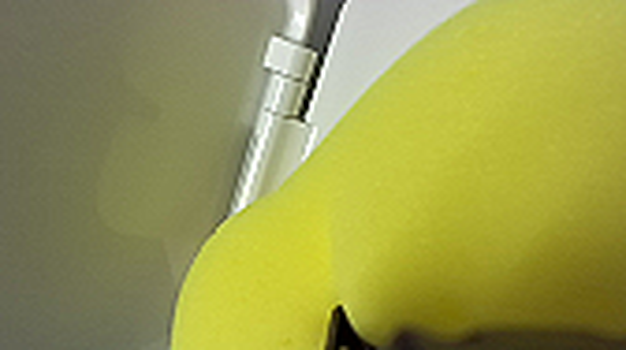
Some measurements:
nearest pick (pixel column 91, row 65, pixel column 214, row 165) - pixel column 91, row 65
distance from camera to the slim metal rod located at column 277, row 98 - 20.5 centimeters
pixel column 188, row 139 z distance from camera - 19.9 centimeters
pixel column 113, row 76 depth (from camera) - 16.8 centimeters
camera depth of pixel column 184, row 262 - 23.3 centimeters
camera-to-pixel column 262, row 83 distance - 21.0 centimeters
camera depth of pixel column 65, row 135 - 16.7 centimeters
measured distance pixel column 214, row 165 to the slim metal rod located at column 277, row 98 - 6.1 centimeters
